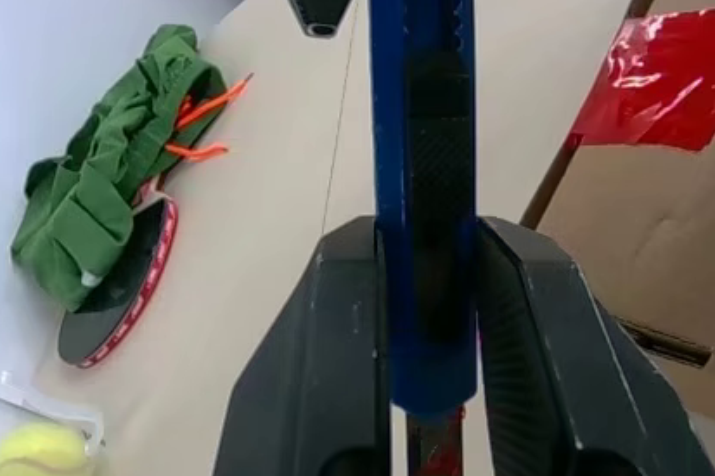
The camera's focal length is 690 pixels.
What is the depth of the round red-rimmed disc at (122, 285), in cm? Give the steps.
True span ≈ 15.4 cm
Edge pixels: (68, 364), (175, 209)
Apparent span = √((175 - 68)² + (364 - 209)²) = 188 px
Depth = focal length × true span / apparent span = 690 × 15.4 / 188 = 56.5 cm
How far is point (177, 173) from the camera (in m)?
0.656
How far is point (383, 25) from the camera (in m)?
0.091
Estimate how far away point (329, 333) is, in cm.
6.7
